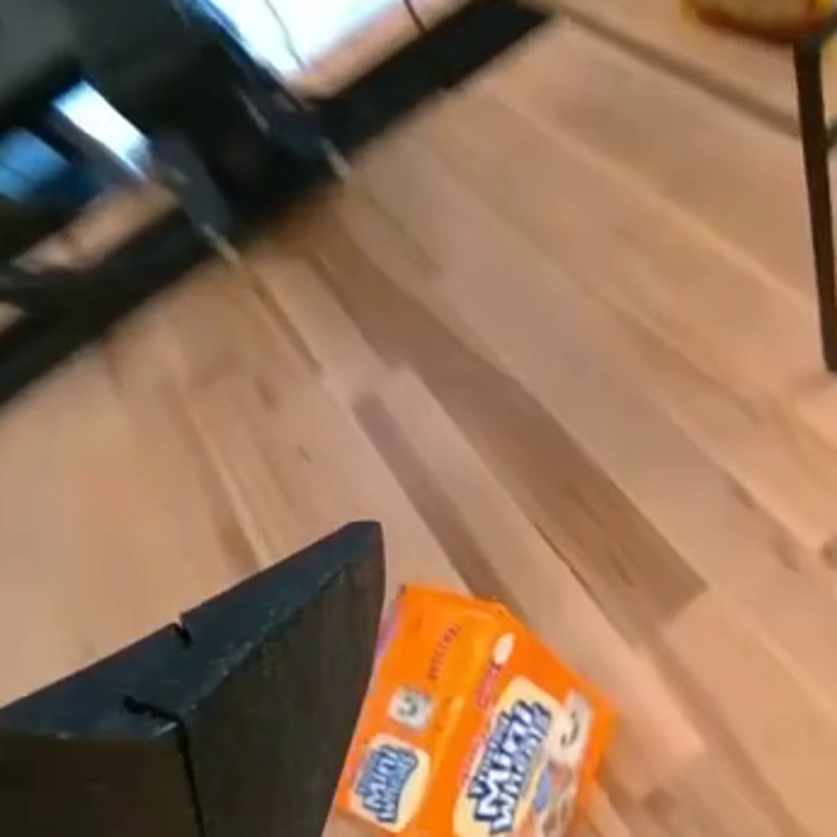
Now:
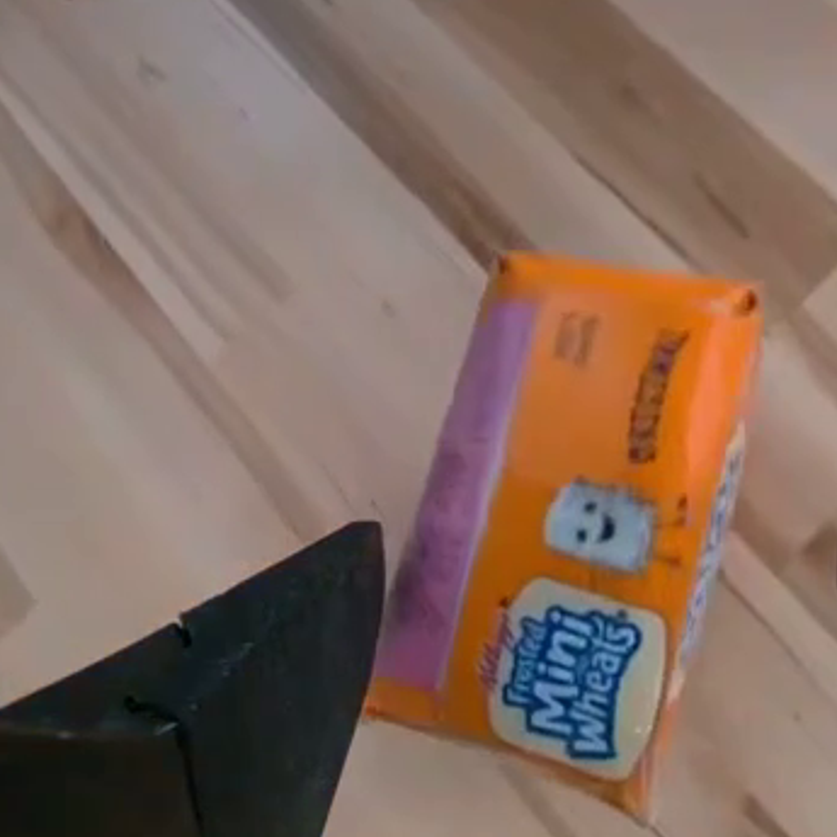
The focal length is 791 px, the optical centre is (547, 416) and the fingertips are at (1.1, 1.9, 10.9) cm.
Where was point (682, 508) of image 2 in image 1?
[448, 702]
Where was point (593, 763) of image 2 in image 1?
[387, 824]
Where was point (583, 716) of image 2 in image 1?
[386, 800]
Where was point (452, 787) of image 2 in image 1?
out of view
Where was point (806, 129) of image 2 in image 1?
[676, 519]
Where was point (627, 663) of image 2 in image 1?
[409, 775]
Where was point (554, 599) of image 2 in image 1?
[385, 741]
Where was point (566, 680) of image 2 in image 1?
[383, 781]
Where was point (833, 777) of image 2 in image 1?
out of view
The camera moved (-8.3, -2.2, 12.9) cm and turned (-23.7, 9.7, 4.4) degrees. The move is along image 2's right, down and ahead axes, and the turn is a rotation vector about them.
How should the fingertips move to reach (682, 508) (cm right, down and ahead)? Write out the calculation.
Match in image 1: (448, 702)
Lens distortion: small
Without the rotation = (448, 702) rotated by (23.7, -9.7, -4.4) degrees = (326, 378)
Disparity in x = 326 - 682 = -356 px
Pixels from centre = 326 - 547 = -221 px
Depth = (focal length · move right - pixels from centre · move ahead) / disparity = (791 · (-8.3) - (-221) · 12.9) / (-356) = (-6565.3 - (-2850.9)) / (-356) = -3714.4 / (-356) = 10.4 cm
Right of the camera = (x - centre x) · depth / focal length = (682 - 547) · 10.4 / 791 = 1.8 cm
Down from the camera = (y - centre y) · depth / focal length = (508 - 416) · 10.4 / 791 = 1.2 cm
From the fingertips = (right, down, depth) - fingertips = (1.8, 1.2, 10.4) - (1.1, 1.9, 10.9) = (0.7, -0.7, -0.5) cm
Would closing now pinch that exact spot? yes
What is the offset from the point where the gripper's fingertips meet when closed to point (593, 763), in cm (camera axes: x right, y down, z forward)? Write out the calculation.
Match in image 1: (387, 824)
Lens distortion: small
Without the rotation = (387, 824) rotated by (23.7, -9.7, -4.4) degrees = (285, 489)
Disparity in x = 285 - 593 = -308 px
Pixels from centre = 285 - 547 = -262 px
Depth = (focal length · move right - pixels from centre · move ahead) / disparity = (791 · (-8.3) - (-262) · 12.9) / (-308) = (-6565.3 - (-3379.8)) / (-308) = -3185.5 / (-308) = 10.3 cm
Right of the camera = (x - centre x) · depth / focal length = (593 - 547) · 10.3 / 791 = 0.6 cm
Down from the camera = (y - centre y) · depth / focal length = (763 - 416) · 10.3 / 791 = 4.5 cm
From the fingertips = (right, down, depth) - fingertips = (0.6, 4.5, 10.3) - (1.1, 1.9, 10.9) = (-0.5, 2.6, -0.6) cm
Would closing now pinch that exact spot? no
